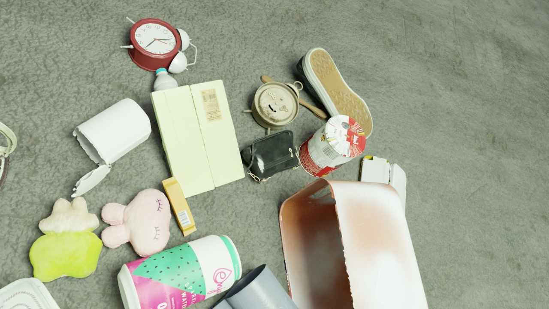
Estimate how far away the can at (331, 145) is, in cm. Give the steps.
Endpoints: (306, 171), (358, 123)
True span ≈ 14.1 cm
Span in pixels = √((358 - 306)² + (171 - 123)²) = 71 px
Focal length ≈ 390 px
Depth = focal length × true span / span in pixels = 390 × 14.1 / 71 = 77.5 cm
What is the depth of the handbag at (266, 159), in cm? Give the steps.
Endpoints: (243, 163), (293, 143)
True span ≈ 10.3 cm
Span in pixels = √((293 - 243)² + (163 - 143)²) = 54 px
Depth = focal length × true span / span in pixels = 390 × 10.3 / 54 = 74.4 cm
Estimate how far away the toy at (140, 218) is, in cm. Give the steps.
Endpoints: (101, 217), (171, 217)
True span ≈ 10.9 cm
Span in pixels = 171 - 101 = 70 px
Depth = focal length × true span / span in pixels = 390 × 10.9 / 70 = 60.7 cm
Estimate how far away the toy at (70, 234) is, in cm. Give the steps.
Endpoints: (59, 198), (59, 278)
True span ≈ 11.4 cm
Span in pixels = 278 - 198 = 80 px
Depth = focal length × true span / span in pixels = 390 × 11.4 / 80 = 55.6 cm
